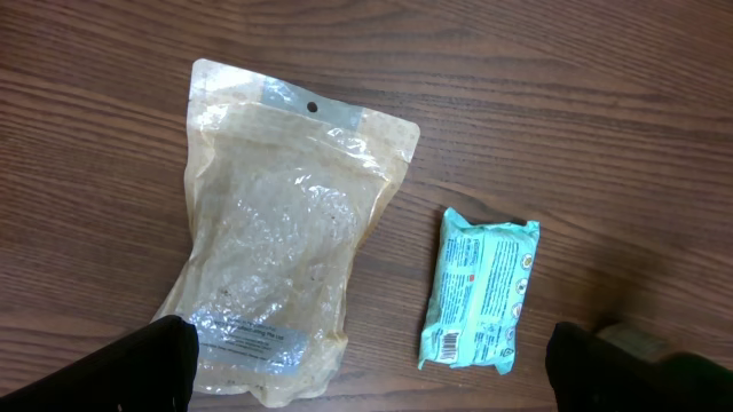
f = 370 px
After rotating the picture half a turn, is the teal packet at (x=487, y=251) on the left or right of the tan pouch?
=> left
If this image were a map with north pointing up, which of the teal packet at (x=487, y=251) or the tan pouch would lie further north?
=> the tan pouch
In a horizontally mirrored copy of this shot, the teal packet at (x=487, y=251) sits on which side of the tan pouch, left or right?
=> left
